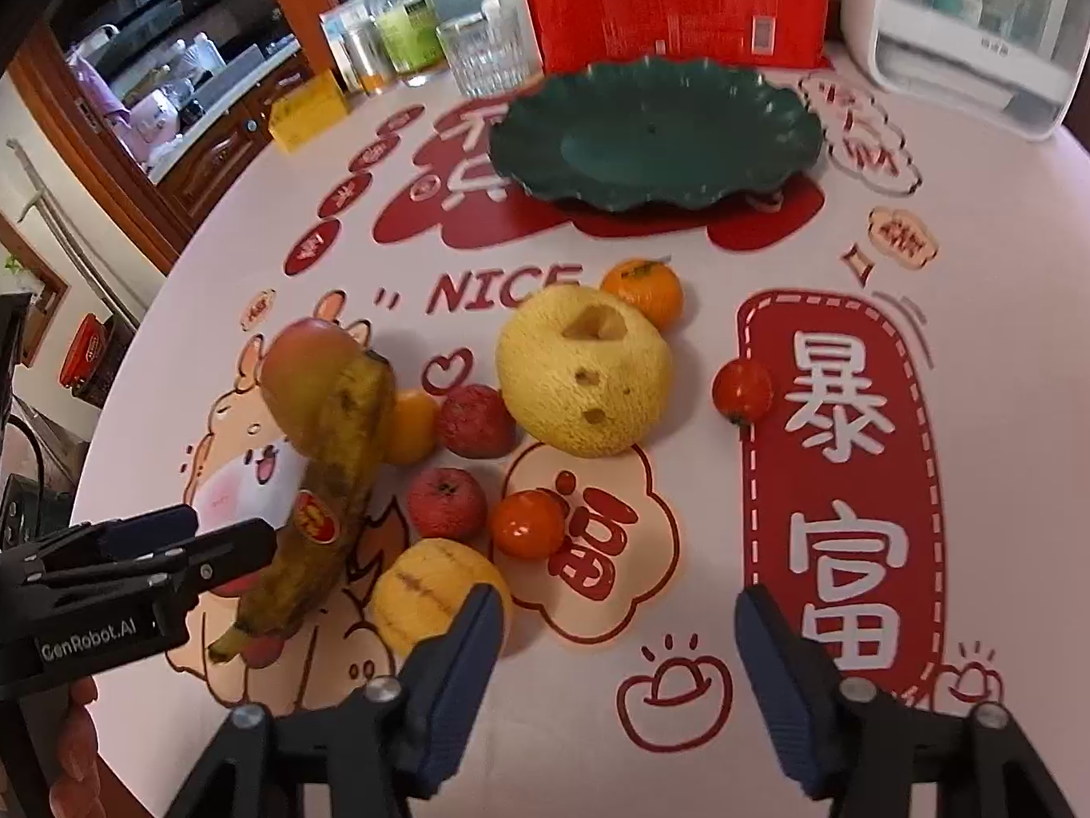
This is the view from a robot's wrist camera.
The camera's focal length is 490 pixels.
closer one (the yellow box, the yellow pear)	the yellow pear
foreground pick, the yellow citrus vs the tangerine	the yellow citrus
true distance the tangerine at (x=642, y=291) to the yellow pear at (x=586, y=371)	65 mm
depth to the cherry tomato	195 mm
